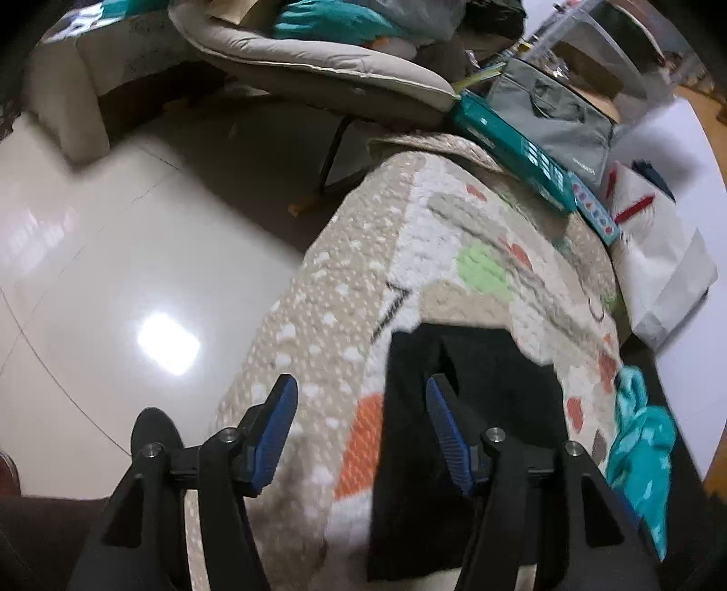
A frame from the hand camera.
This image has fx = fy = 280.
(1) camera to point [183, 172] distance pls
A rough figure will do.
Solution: Around 23 in
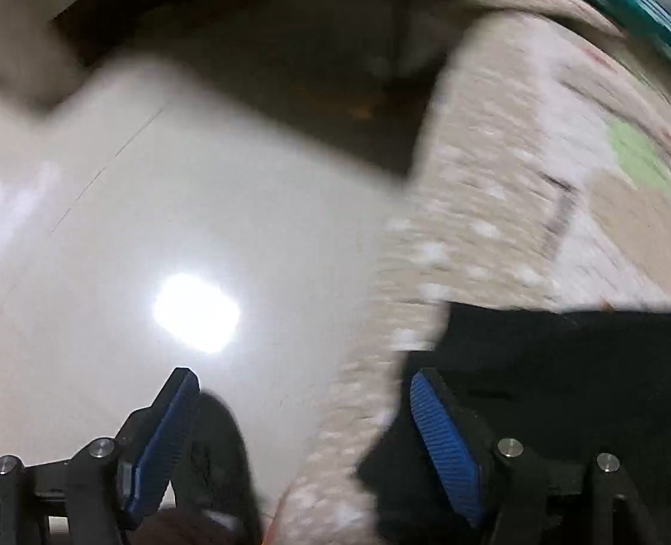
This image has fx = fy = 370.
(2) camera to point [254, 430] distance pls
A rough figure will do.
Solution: Around 16 in
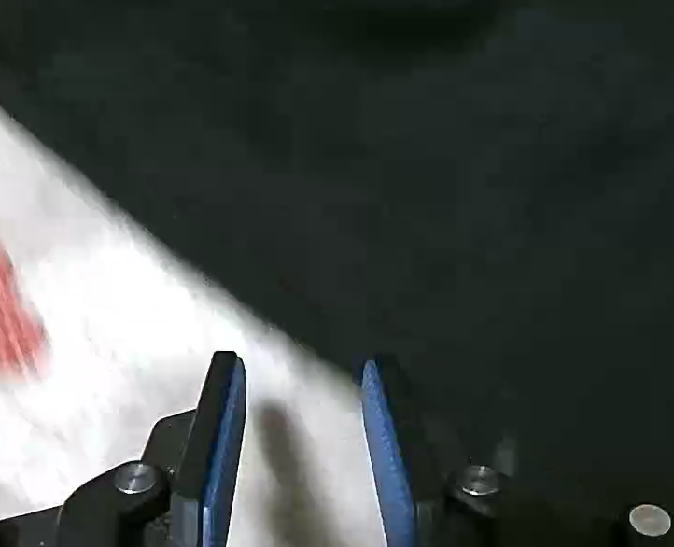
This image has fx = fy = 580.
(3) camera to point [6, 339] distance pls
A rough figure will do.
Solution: Around 6 in
